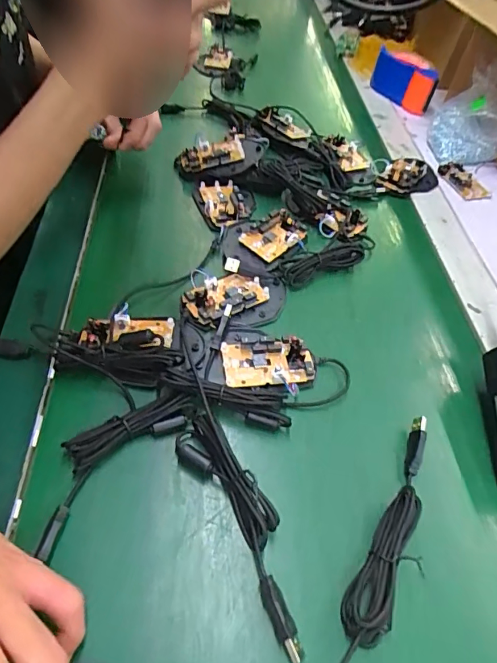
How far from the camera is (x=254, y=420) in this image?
1.199ft

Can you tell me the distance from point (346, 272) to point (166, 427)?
27.4cm

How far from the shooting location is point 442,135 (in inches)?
28.17

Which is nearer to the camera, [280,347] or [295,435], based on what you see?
[295,435]

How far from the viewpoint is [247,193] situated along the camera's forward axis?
59.6 cm

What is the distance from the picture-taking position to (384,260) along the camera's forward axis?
53.8 centimetres

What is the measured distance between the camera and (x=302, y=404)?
1.264 ft

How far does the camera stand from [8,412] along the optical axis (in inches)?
14.11

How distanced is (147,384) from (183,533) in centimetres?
12.3

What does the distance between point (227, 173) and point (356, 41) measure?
72.3 cm

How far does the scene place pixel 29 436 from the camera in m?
0.353

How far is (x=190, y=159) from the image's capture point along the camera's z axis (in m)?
0.619

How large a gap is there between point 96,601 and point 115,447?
0.344ft

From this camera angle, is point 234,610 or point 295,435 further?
point 295,435

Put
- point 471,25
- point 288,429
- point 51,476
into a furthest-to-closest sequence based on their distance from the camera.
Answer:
point 471,25
point 288,429
point 51,476

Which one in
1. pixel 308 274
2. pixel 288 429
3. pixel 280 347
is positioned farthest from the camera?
pixel 308 274

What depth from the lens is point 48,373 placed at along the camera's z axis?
38.8 centimetres

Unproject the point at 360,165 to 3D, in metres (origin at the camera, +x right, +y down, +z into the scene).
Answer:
(0.164, -0.244, 0.666)

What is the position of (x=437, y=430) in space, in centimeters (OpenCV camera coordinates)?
(15.7, 8.3, 37.8)

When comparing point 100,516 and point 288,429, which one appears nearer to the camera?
point 100,516

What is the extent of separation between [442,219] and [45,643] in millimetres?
597

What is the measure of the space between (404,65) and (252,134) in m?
0.395

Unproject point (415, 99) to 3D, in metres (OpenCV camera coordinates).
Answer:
(0.317, -0.440, 0.860)
